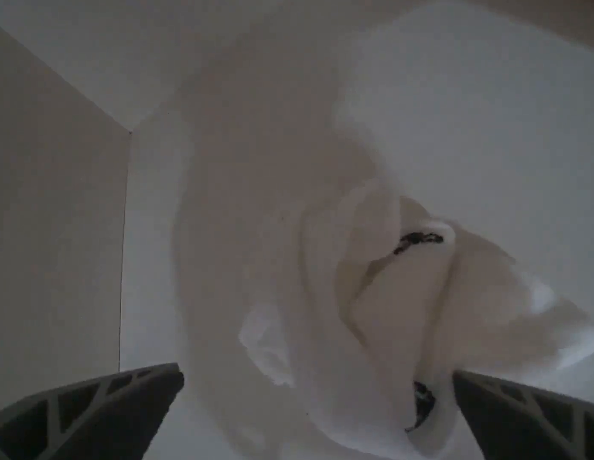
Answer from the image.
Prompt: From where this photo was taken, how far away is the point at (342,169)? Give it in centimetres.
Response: 23.9 cm

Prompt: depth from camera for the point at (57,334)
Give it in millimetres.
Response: 254 mm

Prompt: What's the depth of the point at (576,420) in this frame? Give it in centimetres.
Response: 6.8 cm

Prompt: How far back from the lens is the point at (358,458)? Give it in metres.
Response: 0.150 m

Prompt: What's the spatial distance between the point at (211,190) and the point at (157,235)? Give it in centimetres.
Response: 5.8 cm

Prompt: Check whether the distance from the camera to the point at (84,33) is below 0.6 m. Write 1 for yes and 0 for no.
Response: 1

